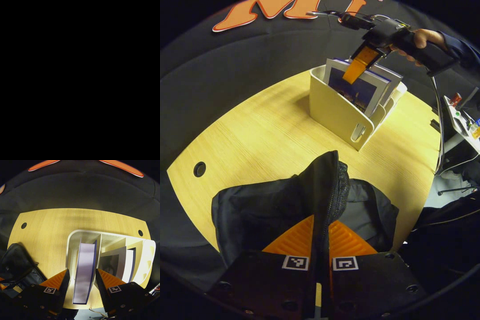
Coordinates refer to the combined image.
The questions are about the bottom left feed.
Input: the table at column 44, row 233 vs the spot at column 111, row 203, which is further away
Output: The table at column 44, row 233 is more distant.
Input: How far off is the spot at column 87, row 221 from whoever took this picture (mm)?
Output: Estimated at 404 mm.
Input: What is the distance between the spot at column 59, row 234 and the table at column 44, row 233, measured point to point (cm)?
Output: Best guess: 9.4 cm.
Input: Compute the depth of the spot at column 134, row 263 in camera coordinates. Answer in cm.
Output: The depth is 10.8 cm.
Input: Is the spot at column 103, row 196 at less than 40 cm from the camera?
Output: Yep.
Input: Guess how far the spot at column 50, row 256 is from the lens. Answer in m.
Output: That's 0.338 m.
